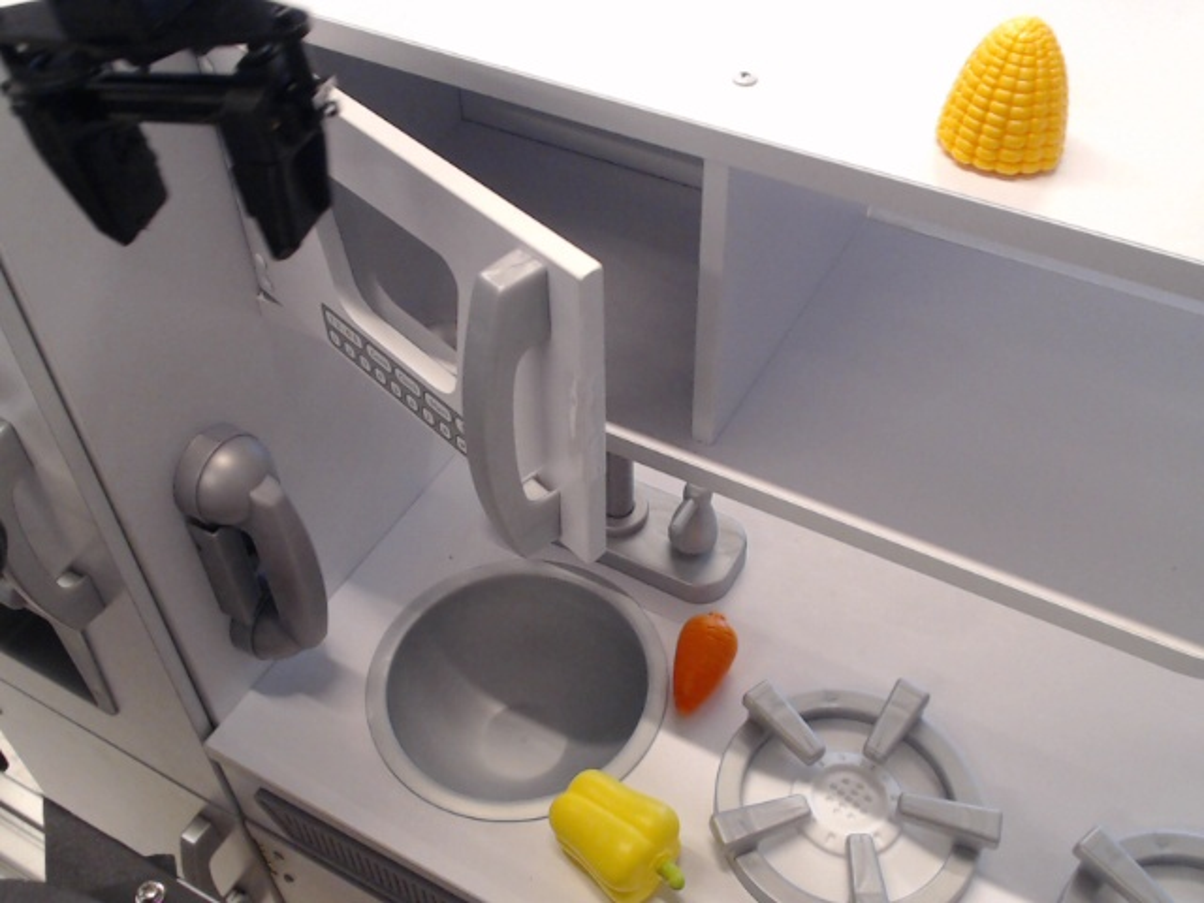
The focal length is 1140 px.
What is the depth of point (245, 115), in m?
0.288
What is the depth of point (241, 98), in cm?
28.9
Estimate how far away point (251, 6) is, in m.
0.290
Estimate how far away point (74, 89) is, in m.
0.312
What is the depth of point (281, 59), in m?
0.287
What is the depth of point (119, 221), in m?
0.338
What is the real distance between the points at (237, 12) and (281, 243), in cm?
6.2
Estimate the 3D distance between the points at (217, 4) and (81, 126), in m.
0.059
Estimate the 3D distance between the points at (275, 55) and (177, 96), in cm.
3.1
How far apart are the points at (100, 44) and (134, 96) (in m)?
0.022
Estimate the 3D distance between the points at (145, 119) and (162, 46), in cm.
3.4
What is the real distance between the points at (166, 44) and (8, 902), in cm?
20.6
